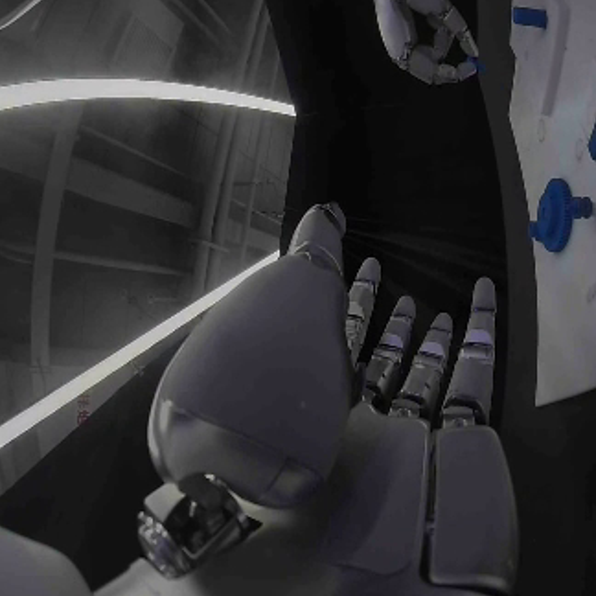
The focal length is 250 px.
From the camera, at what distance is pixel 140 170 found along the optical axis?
1802 mm

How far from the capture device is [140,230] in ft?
6.518

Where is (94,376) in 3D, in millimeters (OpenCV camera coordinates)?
(-1208, 426, 1209)

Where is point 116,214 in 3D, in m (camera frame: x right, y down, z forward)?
(-1.566, -0.519, 1.766)

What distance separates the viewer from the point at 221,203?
84.31 inches

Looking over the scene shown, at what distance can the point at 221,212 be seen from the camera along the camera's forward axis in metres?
2.149

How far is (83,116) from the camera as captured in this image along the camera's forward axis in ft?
4.204

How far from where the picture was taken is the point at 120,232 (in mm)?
1837

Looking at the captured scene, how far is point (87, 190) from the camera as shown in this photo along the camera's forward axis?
145.1cm

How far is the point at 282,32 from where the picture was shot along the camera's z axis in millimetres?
1242

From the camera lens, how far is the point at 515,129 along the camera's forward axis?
25.5 cm

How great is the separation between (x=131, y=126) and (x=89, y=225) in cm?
76.1

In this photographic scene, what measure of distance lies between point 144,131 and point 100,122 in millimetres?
406

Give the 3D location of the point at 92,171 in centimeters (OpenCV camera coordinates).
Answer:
(-160.9, -71.5, 144.7)
